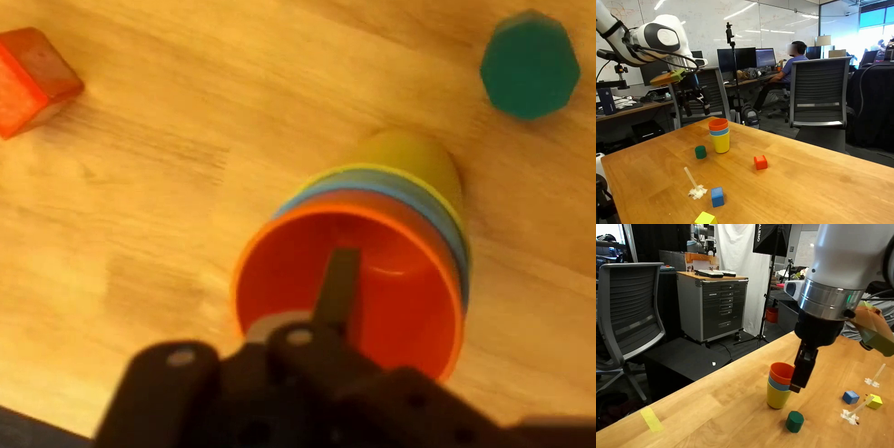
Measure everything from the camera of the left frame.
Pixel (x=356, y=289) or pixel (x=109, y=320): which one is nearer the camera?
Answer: Pixel (x=356, y=289)
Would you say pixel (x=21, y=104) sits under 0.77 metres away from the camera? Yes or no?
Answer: Yes
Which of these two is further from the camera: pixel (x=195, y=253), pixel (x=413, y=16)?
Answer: Pixel (x=195, y=253)
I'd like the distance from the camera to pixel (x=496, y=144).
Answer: Roughly 0.303 metres
